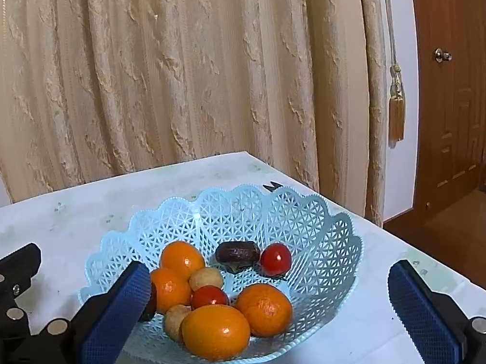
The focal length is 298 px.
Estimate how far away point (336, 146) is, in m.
0.924
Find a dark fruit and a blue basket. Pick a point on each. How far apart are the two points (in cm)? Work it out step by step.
Dark fruit: at (237, 251), depth ≈ 24.9 cm
Blue basket: at (309, 222), depth ≈ 27.0 cm
Difference in the image plane ≈ 6.8 cm
Depth difference = 27.0 - 24.9 = 2.1 cm
Straight-line distance = sqrt(difference in the image plane^2 + depth difference^2) = sqrt(6.8^2 + 2.1^2) = 7.1 cm
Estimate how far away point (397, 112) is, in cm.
114.6
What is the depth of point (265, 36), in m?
0.756
